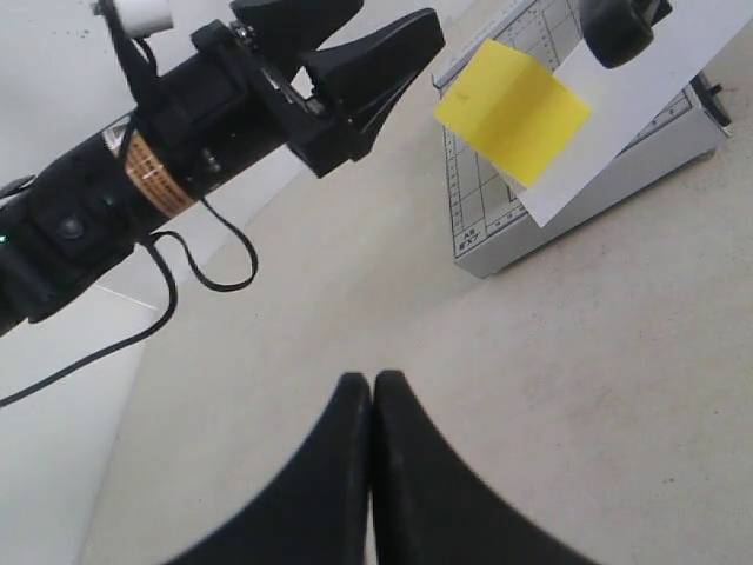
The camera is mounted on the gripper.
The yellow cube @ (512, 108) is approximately 0.083 m in width.
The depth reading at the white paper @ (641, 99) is 0.338 m.
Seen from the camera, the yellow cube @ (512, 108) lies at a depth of 0.351 m.
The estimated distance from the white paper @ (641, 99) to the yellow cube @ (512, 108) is 0.072 m.
